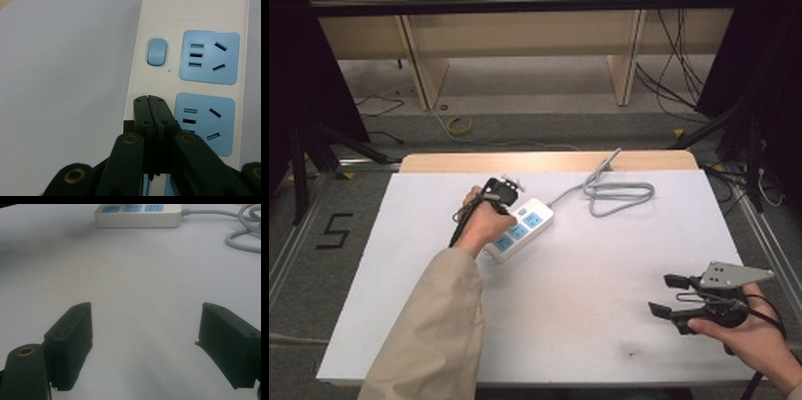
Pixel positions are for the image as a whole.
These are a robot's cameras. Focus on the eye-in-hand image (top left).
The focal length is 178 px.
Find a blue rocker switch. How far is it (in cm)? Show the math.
Position in the image: (156, 51)
Opposite edges: (155, 66), (158, 38)
Size in pixels = sqrt((158 - 155)**2 + (66 - 38)**2) = 28 px
Real size ~ 1.9 cm
Depth = focal length * real size / size in pixels = 178 * 1.9 / 28 = 12.1 cm
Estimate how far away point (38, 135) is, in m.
0.153
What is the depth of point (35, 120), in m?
0.156
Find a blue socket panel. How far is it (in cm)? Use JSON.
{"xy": [206, 122], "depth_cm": 10.5}
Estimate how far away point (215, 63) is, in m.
0.110
